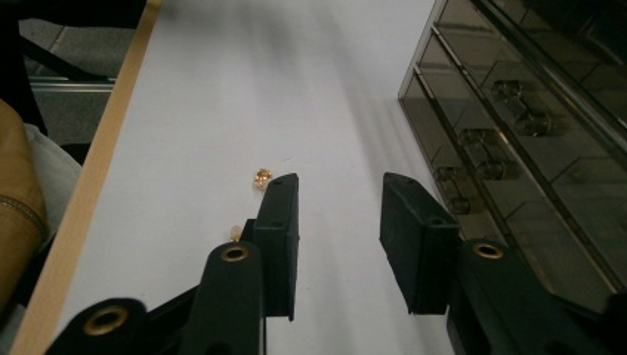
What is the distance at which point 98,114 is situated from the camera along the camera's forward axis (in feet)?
3.59

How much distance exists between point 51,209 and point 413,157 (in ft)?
0.98

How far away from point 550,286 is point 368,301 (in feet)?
0.28

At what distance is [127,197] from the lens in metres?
0.20

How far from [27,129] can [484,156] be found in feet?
1.35

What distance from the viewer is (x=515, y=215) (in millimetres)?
163

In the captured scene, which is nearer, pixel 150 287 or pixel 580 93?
pixel 580 93

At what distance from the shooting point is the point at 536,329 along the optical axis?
4.8cm

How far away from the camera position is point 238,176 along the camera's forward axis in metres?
0.22

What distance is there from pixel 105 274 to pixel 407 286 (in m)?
0.16

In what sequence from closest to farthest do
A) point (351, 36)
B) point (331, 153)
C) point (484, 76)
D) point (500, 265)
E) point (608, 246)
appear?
point (500, 265) → point (608, 246) → point (484, 76) → point (331, 153) → point (351, 36)

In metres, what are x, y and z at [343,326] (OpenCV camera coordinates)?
(0.016, 0.077, 0.165)

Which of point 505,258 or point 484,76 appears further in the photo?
point 484,76

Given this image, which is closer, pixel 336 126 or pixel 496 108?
pixel 496 108

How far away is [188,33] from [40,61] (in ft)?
4.18

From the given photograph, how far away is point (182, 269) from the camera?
0.567 feet

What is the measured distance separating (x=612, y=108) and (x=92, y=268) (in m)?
0.25

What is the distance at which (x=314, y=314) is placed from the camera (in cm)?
16.7

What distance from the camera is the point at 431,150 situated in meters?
0.24

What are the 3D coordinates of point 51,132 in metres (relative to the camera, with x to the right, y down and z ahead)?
(-0.837, -0.143, 1.019)

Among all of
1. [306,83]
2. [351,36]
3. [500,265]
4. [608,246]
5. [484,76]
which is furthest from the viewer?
[351,36]

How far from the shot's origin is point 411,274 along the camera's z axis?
7.7 cm

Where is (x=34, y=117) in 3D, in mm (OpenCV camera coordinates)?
(-363, -78, 416)
